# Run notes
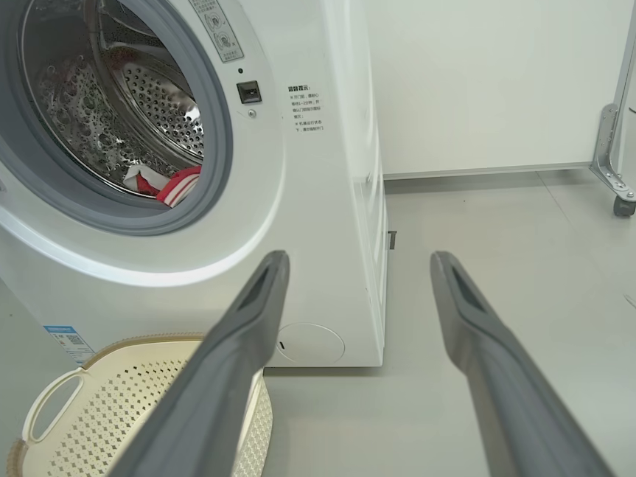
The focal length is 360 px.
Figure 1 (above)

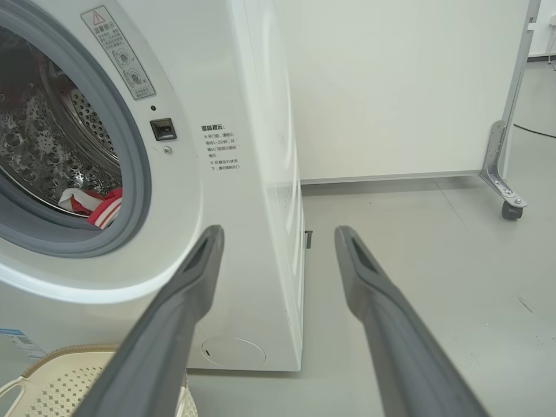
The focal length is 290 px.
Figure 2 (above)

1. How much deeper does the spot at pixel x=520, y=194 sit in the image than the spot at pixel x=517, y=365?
Around 437mm deeper.
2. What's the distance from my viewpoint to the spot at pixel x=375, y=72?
Approximately 790mm.
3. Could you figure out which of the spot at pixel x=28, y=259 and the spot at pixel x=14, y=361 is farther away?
The more distant is the spot at pixel x=14, y=361.
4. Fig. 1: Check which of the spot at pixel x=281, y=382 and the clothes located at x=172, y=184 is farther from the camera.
The spot at pixel x=281, y=382 is the farther one.
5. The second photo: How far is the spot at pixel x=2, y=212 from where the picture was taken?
391mm.
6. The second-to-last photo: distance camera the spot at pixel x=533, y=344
The depth is 596mm.
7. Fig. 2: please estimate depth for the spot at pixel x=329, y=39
It's roughly 756mm from the lens.
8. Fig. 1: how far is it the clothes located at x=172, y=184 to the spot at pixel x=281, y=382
Roughly 371mm.
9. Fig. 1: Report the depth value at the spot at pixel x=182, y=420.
Somewhere near 63mm.
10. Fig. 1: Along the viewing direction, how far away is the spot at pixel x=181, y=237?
The depth is 510mm.
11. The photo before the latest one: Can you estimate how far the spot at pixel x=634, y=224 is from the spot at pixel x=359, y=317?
~775mm
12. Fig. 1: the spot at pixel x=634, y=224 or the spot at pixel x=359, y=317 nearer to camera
It's the spot at pixel x=359, y=317.
